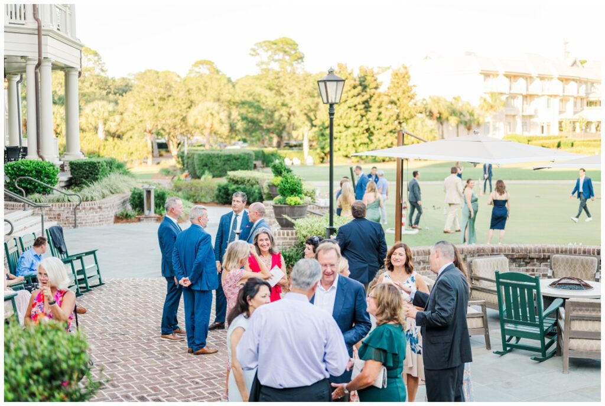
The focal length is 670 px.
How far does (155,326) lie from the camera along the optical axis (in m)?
9.31

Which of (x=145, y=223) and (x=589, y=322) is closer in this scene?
(x=589, y=322)

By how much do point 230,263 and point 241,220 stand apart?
2.46m

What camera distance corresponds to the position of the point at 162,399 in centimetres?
658

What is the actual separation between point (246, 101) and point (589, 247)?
54.9 m

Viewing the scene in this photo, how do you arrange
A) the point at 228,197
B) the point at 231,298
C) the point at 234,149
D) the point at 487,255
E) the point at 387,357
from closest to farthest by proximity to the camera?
the point at 387,357, the point at 231,298, the point at 487,255, the point at 228,197, the point at 234,149

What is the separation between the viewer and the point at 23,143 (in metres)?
29.2

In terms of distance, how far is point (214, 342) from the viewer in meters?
8.55

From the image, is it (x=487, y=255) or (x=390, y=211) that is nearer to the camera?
(x=487, y=255)

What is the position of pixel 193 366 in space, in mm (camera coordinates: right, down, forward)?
(-1234, 1846, 7594)

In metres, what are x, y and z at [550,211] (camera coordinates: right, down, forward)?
(8.58, 0.31, 23.17)

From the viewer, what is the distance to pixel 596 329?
7441 millimetres

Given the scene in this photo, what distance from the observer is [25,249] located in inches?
432

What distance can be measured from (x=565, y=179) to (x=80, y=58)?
28.7 meters

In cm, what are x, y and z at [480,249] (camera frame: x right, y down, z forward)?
(316, 82, 1191)

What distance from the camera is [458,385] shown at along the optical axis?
570 centimetres

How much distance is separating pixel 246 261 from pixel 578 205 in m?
21.0

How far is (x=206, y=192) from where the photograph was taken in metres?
28.9

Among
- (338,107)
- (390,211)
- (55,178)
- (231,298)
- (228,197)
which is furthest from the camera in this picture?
(338,107)

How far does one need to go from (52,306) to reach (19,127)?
2359cm

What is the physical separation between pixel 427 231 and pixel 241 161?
21.2 meters

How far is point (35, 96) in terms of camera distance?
21.7 meters

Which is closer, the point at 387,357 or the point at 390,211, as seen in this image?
the point at 387,357
